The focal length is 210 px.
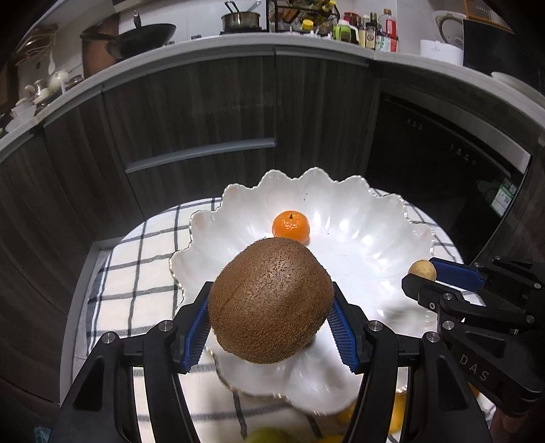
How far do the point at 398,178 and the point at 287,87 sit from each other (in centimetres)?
49.9

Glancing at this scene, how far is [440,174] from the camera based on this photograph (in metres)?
0.44

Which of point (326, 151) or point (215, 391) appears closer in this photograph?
point (215, 391)

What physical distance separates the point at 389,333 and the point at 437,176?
622 mm

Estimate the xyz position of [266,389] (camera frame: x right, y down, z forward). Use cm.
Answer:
(-0.2, 11.0, 11.6)

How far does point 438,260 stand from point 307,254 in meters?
0.12

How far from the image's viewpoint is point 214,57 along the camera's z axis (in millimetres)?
455

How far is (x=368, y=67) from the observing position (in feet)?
1.74

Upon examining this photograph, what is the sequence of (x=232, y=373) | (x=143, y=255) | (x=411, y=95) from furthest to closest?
(x=411, y=95)
(x=143, y=255)
(x=232, y=373)

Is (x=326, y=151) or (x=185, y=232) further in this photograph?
(x=326, y=151)

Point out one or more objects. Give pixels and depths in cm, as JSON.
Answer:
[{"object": "small tan round fruit", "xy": [422, 271], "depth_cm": 12.6}, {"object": "white scalloped bowl", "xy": [368, 218], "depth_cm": 26.6}, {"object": "brown kiwi", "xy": [271, 300], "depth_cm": 7.7}, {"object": "checked cloth", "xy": [136, 273], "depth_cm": 24.6}, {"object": "small orange mandarin", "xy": [291, 224], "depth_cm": 25.1}]

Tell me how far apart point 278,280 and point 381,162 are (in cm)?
82.1

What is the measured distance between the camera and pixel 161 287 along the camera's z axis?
23.3 cm

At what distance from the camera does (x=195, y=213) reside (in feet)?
0.73

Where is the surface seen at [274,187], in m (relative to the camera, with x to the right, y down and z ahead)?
(0.006, -0.061, 0.285)

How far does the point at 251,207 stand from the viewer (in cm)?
27.3

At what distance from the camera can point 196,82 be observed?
1.654ft

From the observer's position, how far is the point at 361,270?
241mm
